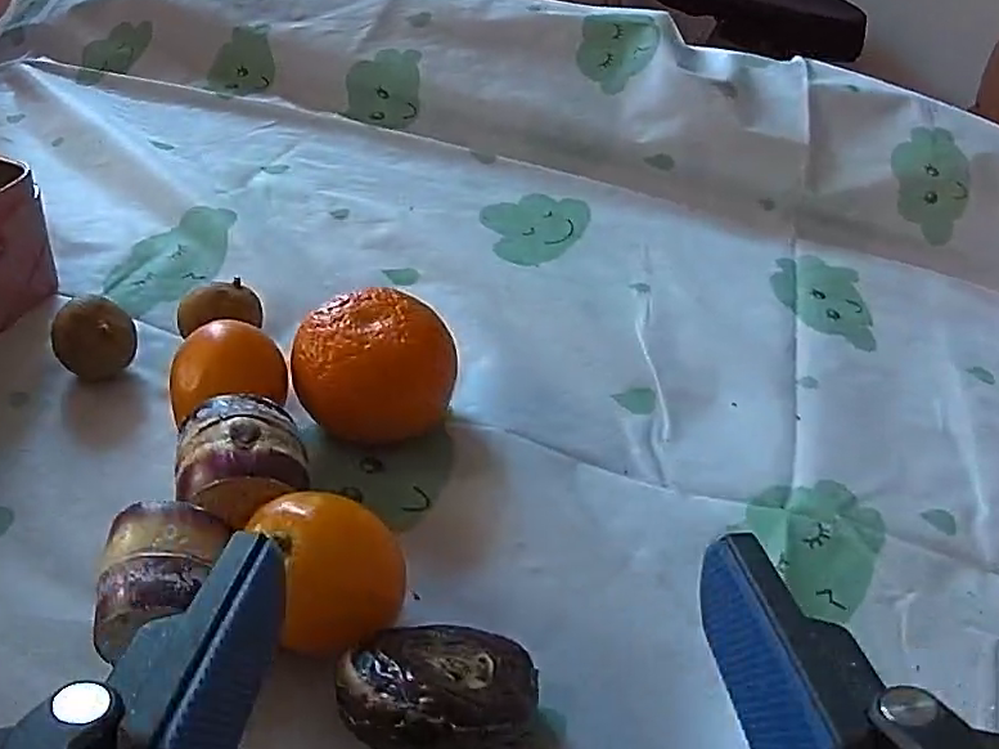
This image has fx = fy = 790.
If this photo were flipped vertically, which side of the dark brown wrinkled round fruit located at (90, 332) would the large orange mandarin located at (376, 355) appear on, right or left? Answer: Right
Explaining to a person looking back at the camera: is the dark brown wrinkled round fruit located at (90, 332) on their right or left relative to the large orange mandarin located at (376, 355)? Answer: Right
